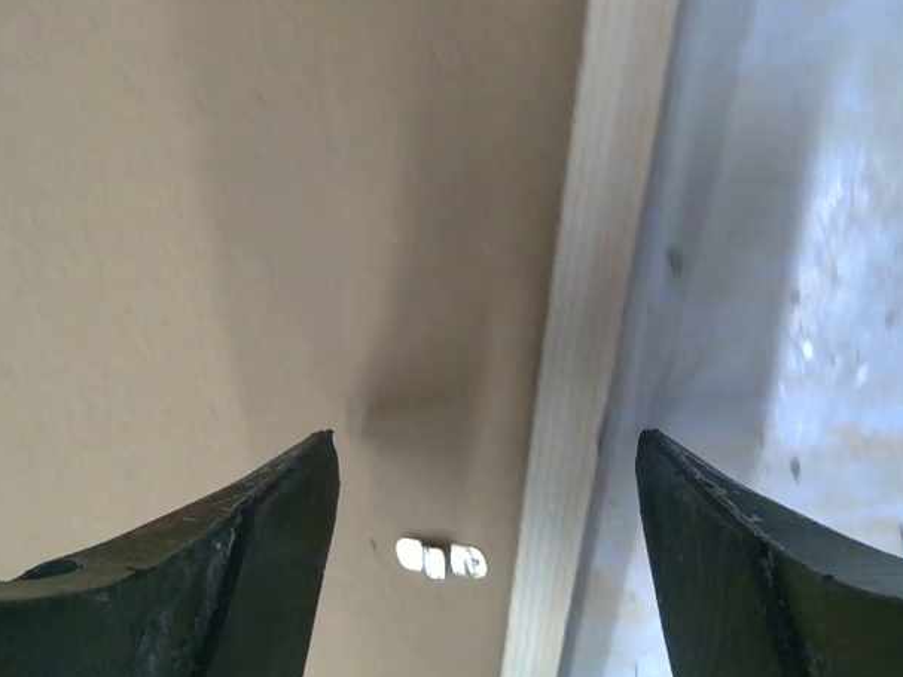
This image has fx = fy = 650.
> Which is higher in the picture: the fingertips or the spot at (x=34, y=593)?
The fingertips.
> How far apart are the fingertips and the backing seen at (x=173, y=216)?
Roughly 0.097 m.
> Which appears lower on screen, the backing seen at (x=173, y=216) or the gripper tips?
The gripper tips.
